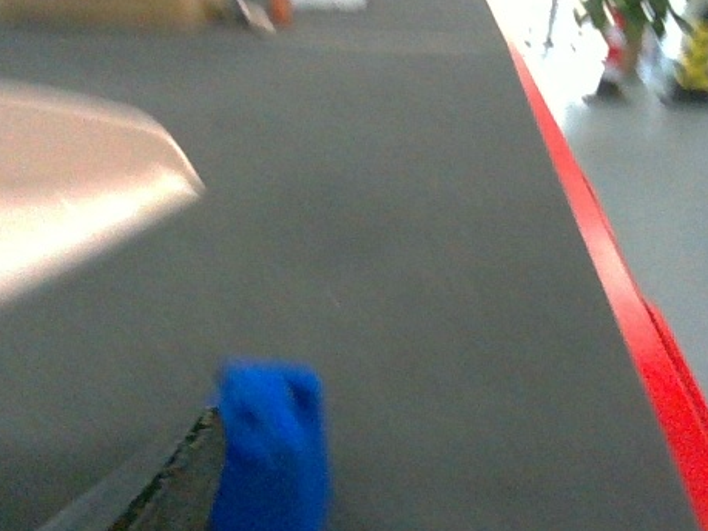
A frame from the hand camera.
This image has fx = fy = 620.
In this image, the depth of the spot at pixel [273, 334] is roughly 0.443 m.
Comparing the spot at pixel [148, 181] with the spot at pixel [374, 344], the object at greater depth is the spot at pixel [374, 344].
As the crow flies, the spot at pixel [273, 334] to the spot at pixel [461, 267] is 0.171 m.
